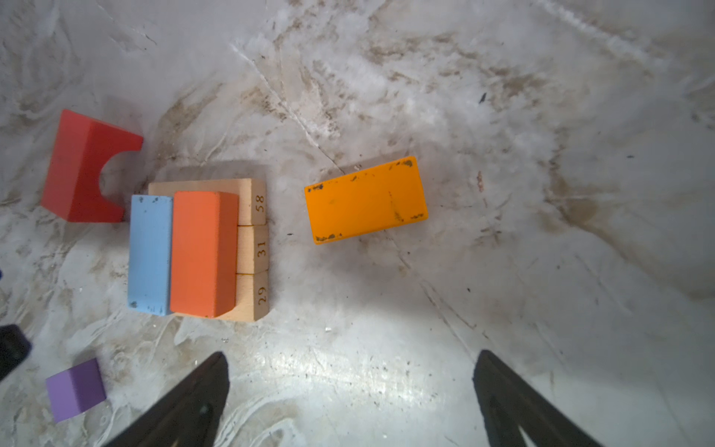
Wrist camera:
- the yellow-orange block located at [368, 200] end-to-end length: 5.7 cm
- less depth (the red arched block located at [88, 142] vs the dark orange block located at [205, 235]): the dark orange block
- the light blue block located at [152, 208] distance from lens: 13.7 cm
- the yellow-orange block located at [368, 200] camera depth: 12.1 cm
